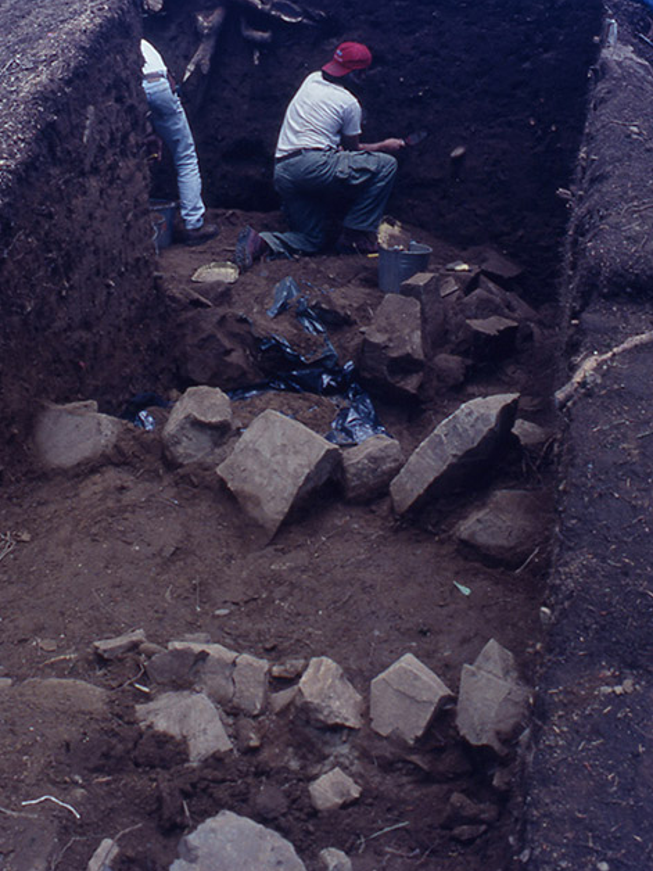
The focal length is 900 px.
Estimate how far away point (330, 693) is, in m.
2.502
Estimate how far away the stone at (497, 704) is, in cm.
239.5
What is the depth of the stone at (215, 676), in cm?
263.5
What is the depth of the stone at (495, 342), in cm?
505.3
